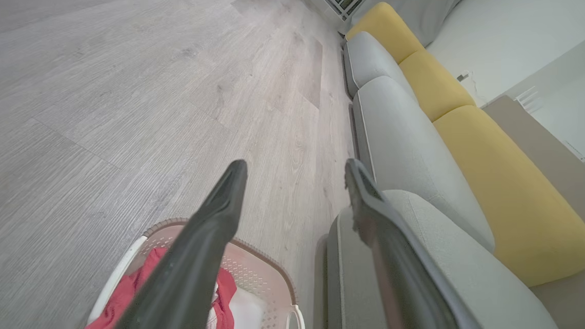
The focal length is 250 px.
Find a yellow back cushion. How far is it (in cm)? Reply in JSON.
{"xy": [546, 250], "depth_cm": 96.9}
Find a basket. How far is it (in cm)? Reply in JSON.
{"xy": [259, 275], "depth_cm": 47.4}
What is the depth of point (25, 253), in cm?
34.6
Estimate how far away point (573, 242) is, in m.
0.938
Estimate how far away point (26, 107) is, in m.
0.452
